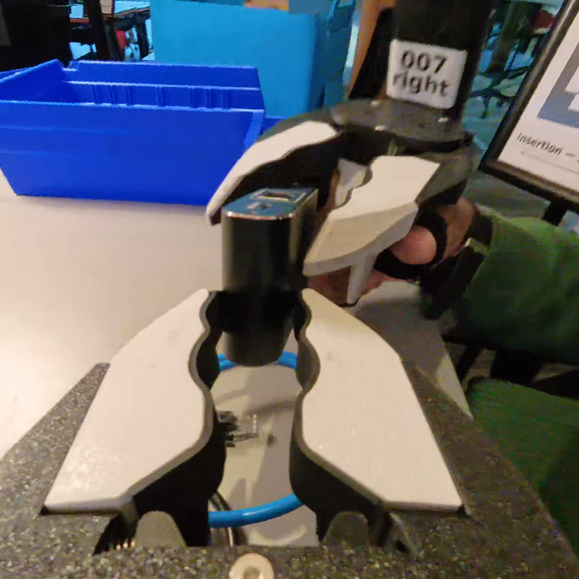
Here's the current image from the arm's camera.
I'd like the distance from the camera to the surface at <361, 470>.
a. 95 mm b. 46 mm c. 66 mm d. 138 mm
c. 66 mm
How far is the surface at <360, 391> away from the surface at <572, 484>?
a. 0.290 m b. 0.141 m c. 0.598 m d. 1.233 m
a. 0.290 m
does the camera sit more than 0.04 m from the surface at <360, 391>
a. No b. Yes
b. Yes
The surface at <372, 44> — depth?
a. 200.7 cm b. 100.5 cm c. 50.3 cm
b. 100.5 cm
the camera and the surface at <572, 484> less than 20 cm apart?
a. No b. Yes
a. No
